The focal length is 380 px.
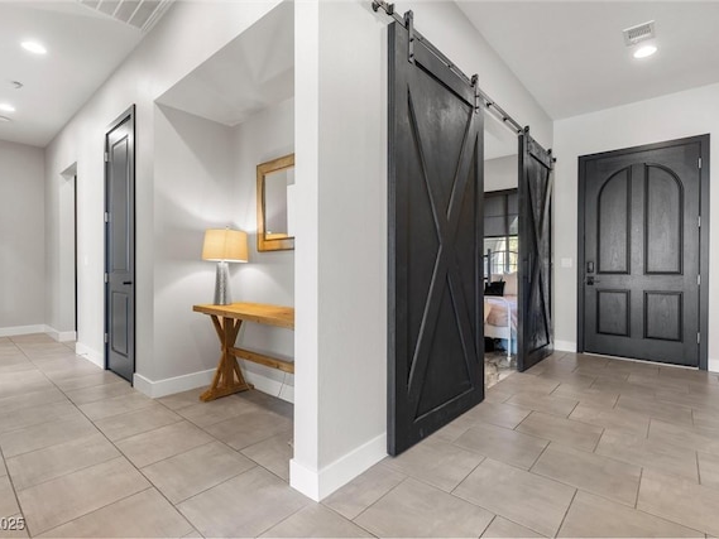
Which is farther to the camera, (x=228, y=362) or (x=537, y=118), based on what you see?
(x=537, y=118)

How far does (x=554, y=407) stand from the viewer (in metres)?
2.87

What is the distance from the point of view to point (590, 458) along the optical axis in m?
2.08

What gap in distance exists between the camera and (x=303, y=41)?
1.78m

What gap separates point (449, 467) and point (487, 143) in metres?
3.57

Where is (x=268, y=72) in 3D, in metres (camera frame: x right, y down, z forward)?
(-0.64, -1.39, 2.69)

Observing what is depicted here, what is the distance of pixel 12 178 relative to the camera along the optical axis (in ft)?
19.7

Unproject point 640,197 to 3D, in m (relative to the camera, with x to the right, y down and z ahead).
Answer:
(3.17, -0.82, 4.33)

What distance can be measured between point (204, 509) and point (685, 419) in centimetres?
307

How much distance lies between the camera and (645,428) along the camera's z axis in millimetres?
2483

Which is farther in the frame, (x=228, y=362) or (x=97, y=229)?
(x=97, y=229)

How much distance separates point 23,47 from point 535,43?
4497 millimetres

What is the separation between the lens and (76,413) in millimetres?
2770

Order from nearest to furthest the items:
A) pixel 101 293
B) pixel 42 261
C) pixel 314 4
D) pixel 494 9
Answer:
pixel 314 4 < pixel 494 9 < pixel 101 293 < pixel 42 261

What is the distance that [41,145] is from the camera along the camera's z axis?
241 inches

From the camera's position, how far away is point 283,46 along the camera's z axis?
7.82 ft

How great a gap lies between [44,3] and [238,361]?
317cm

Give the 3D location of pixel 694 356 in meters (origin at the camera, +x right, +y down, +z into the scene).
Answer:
(3.51, 0.91, 4.02)

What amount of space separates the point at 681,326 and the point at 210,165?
5.10 m

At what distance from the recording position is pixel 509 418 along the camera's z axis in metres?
2.66

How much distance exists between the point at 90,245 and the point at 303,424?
3972 mm

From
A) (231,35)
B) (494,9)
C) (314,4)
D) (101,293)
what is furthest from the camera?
(101,293)

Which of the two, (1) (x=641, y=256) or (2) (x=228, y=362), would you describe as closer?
(2) (x=228, y=362)
